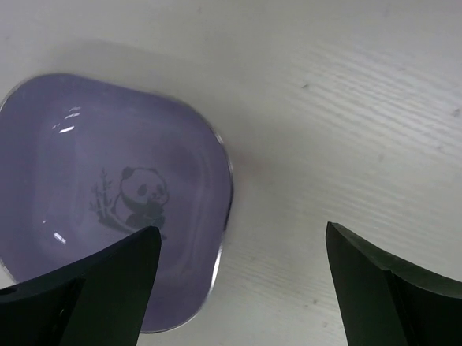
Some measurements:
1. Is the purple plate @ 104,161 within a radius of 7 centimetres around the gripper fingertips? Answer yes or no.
No
